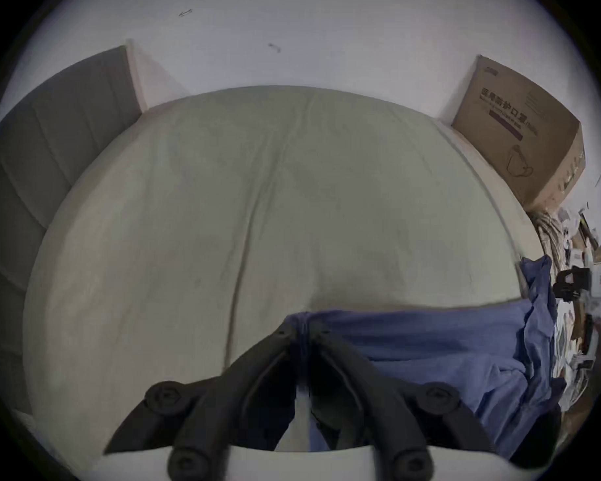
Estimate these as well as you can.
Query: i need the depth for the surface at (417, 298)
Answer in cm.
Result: 15.3
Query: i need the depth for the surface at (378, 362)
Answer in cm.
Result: 12.5
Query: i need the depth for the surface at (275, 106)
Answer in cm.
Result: 38.9
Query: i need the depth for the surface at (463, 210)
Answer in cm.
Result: 23.7
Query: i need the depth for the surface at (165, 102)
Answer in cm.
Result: 50.9
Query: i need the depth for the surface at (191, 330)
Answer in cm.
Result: 12.3
